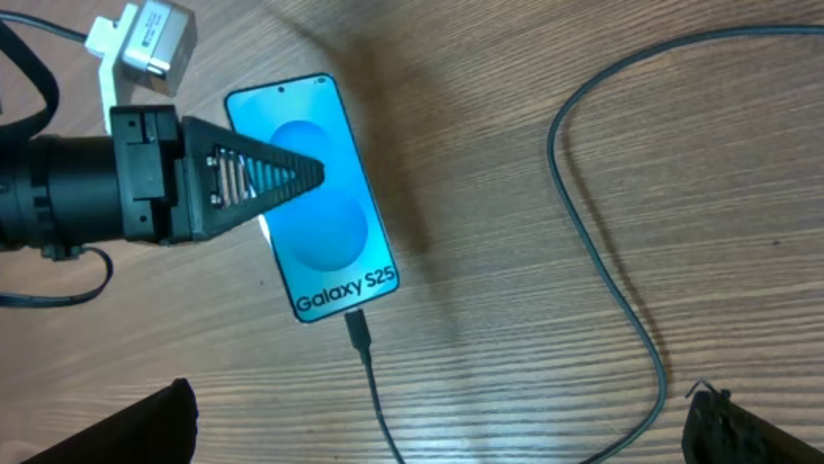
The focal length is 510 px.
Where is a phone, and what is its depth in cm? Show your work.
Location: (323, 229)
Edges: (275, 84), (349, 307)
Size in pixels = √((349 - 275)² + (307 - 84)²) = 235 px
Real size ≈ 14.4 cm
Distance = focal length × real size / size in pixels = 510 × 14.4 / 235 = 31.3 cm
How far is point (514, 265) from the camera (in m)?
0.319
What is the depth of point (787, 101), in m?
0.245
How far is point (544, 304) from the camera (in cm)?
31.4
